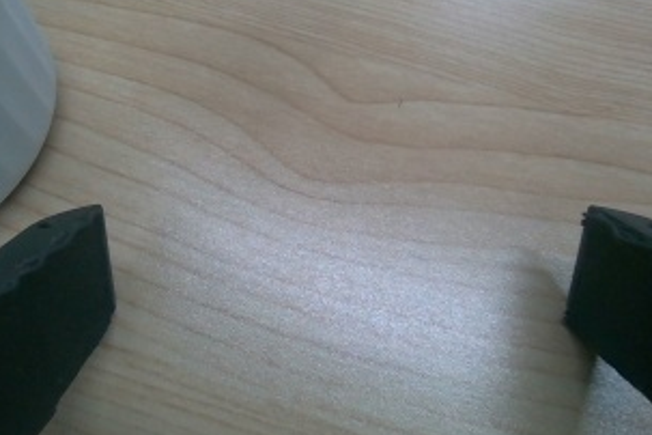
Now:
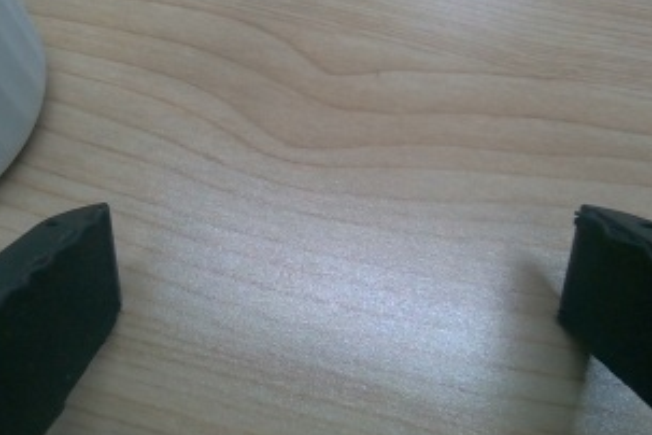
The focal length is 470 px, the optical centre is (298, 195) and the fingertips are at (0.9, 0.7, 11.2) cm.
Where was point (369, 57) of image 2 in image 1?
[392, 84]
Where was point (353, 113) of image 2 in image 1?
[374, 145]
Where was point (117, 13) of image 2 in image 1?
[132, 28]
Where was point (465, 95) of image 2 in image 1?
[492, 130]
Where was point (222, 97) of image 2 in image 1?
[238, 123]
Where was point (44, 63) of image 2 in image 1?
[53, 78]
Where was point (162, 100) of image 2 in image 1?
[175, 123]
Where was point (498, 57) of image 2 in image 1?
[529, 89]
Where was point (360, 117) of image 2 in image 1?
[380, 149]
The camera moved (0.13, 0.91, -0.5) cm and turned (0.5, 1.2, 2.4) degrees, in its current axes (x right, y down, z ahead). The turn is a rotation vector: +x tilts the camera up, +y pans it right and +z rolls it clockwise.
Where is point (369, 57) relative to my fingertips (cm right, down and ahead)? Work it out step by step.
Same point in image 1: (392, 84)
Lens distortion: small
Without the rotation = (392, 84) rotated by (-0.5, -1.2, -2.4) degrees = (377, 85)
Disparity in y = 85 - 57 = 28 px
Pixels from centre = 85 - 195 = -110 px
Depth = (focal length · move down - pixels from centre · move ahead) / disparity = (470 · 0.91 - (-110) · (-0.5)) / 28 = (427.7 - 55) / 28 = 372.7 / 28 = 13.3 cm
Right of the camera = (x - centre x) · depth / focal length = (369 - 298) · 13.3 / 470 = 2.0 cm
Down from the camera = (y - centre y) · depth / focal length = (57 - 195) · 13.3 / 470 = -3.9 cm
From the fingertips = (right, down, depth) - fingertips = (2.0, -3.9, 13.3) - (0.9, 0.7, 11.2) = (1.1, -4.6, 2.1) cm
Between the fingers? no
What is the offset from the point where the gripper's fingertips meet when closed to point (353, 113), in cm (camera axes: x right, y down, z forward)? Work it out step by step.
Same point in image 1: (374, 145)
Lens distortion: small
Without the rotation = (374, 145) rotated by (-0.5, -1.2, -2.4) degrees = (362, 146)
Disparity in y = 146 - 113 = 33 px
Pixels from centre = 146 - 195 = -49 px
Depth = (focal length · move down - pixels from centre · move ahead) / disparity = (470 · 0.91 - (-49) · (-0.5)) / 33 = (427.7 - 24.5) / 33 = 403.2 / 33 = 12.2 cm
Right of the camera = (x - centre x) · depth / focal length = (353 - 298) · 12.2 / 470 = 1.4 cm
Down from the camera = (y - centre y) · depth / focal length = (113 - 195) · 12.2 / 470 = -2.1 cm
From the fingertips = (right, down, depth) - fingertips = (1.4, -2.1, 12.2) - (0.9, 0.7, 11.2) = (0.5, -2.8, 1.0) cm
Between the fingers? no
